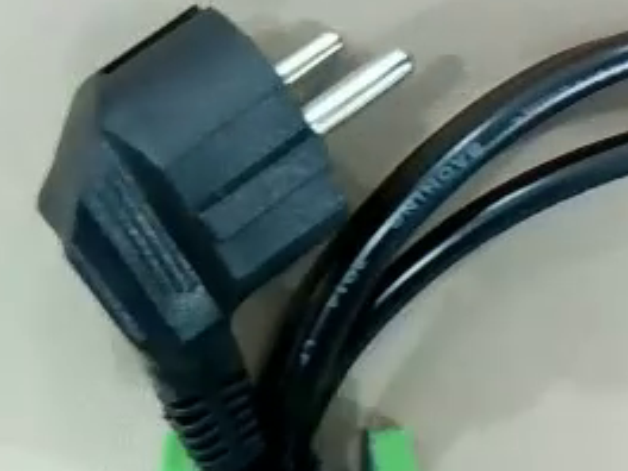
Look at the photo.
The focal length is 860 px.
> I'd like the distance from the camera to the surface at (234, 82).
10.8 cm
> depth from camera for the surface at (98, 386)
14.4 cm
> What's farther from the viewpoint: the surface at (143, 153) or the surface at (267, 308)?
The surface at (267, 308)
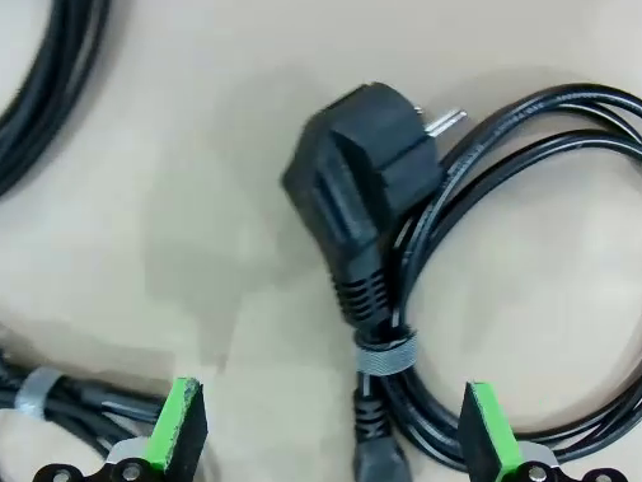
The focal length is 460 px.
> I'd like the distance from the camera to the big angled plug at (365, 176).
11.3 cm
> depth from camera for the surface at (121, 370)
15.4 cm
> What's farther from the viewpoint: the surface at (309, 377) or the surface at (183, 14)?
The surface at (309, 377)
